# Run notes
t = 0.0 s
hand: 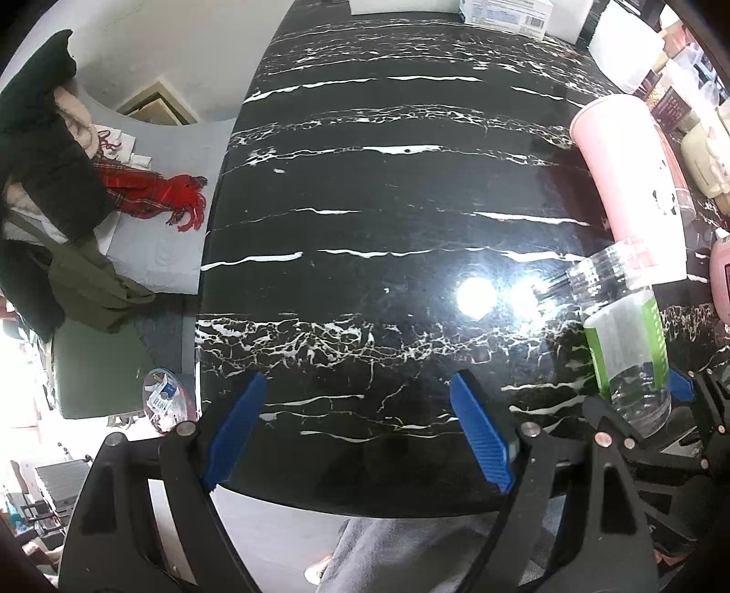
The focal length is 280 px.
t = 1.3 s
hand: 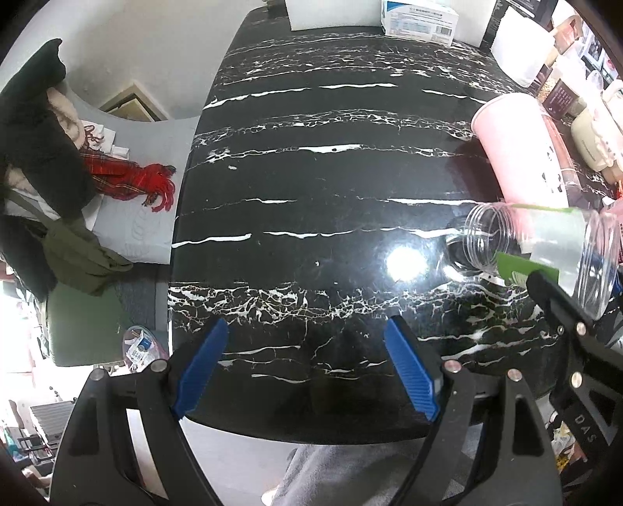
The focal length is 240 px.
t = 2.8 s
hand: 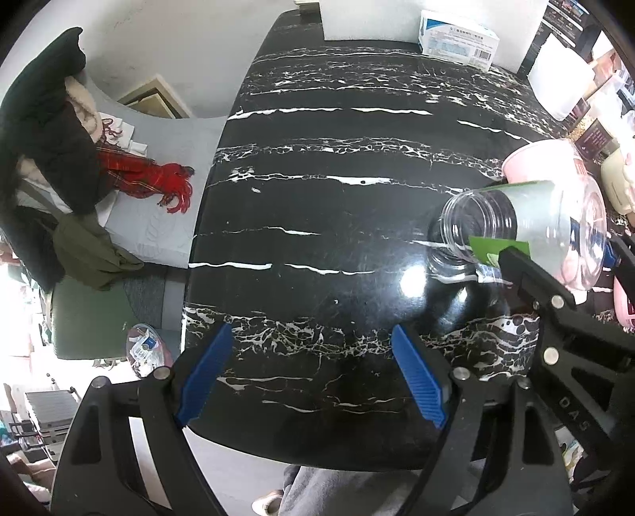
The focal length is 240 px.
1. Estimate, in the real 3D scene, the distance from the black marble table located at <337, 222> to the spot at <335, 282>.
about 5.2 centimetres
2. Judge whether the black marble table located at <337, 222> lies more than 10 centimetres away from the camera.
yes
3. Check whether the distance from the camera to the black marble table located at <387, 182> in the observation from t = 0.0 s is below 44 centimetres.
yes
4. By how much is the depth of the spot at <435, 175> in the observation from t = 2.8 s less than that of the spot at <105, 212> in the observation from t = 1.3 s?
30.6 centimetres
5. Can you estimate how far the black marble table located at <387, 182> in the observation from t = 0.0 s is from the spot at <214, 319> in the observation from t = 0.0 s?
about 16.6 centimetres
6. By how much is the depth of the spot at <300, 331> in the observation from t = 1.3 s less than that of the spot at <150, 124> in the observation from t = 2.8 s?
40.2 centimetres
